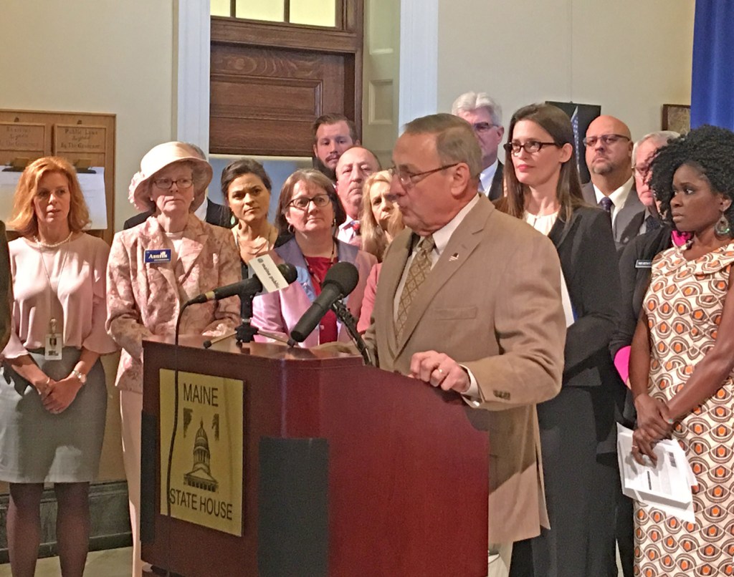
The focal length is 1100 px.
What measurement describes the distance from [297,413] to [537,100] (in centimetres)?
490

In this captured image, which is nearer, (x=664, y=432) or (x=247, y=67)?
(x=664, y=432)

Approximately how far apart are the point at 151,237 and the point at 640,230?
2016 millimetres

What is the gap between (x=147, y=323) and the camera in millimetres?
3756

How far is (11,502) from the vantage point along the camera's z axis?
396 cm

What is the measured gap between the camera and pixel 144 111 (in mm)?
5145

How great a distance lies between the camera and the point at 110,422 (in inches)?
200

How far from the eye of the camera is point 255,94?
604cm

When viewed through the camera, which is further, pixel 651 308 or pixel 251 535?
pixel 651 308

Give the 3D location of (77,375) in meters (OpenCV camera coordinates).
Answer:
(-1.06, 0.32, 4.00)

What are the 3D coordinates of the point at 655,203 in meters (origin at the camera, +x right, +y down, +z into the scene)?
(1.09, -0.32, 4.14)

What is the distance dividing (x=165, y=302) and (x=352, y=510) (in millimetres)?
2041

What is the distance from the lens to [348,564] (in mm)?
1845

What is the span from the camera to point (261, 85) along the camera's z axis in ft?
19.9

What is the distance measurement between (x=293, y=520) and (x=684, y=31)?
227 inches

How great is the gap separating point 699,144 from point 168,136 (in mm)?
2688

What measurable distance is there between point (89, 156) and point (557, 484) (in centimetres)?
293

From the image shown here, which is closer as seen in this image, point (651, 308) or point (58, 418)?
point (651, 308)

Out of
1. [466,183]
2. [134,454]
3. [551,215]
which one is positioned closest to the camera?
[466,183]

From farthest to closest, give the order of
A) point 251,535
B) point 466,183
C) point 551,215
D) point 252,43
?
point 252,43
point 551,215
point 466,183
point 251,535

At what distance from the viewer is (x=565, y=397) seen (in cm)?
302

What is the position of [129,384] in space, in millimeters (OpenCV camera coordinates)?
(-836, 339, 3857)

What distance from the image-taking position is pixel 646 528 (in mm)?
3305
